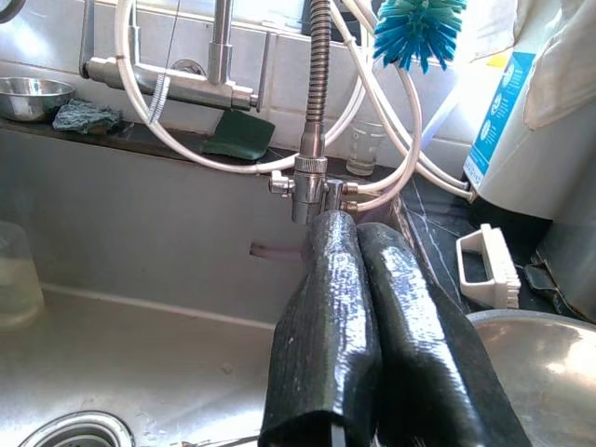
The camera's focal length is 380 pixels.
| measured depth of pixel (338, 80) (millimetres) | 424 |
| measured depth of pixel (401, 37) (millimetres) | 257 |
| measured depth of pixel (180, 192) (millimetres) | 427 |
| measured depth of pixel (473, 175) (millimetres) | 373 |
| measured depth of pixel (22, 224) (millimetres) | 462 |
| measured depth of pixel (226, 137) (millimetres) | 429 |
